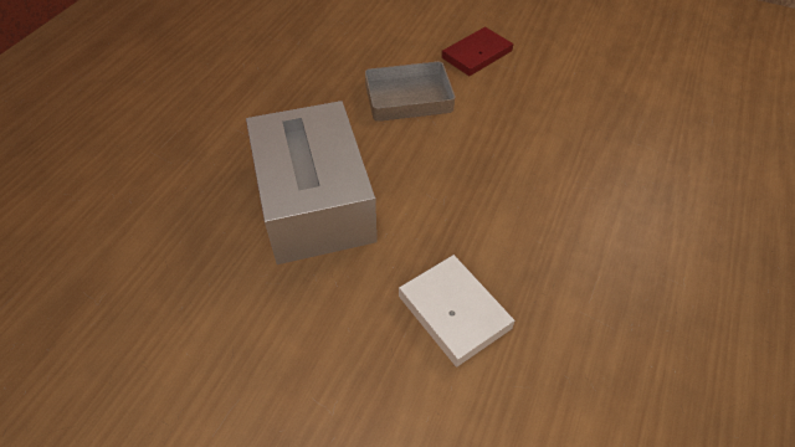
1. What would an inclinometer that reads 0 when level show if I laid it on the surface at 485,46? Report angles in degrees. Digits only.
0
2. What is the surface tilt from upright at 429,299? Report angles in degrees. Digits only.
90
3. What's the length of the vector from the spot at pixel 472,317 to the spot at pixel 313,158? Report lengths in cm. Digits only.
21.5
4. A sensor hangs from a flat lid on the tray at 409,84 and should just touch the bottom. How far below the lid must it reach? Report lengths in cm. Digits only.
1.8
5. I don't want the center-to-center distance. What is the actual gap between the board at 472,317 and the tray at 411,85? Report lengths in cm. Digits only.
21.8
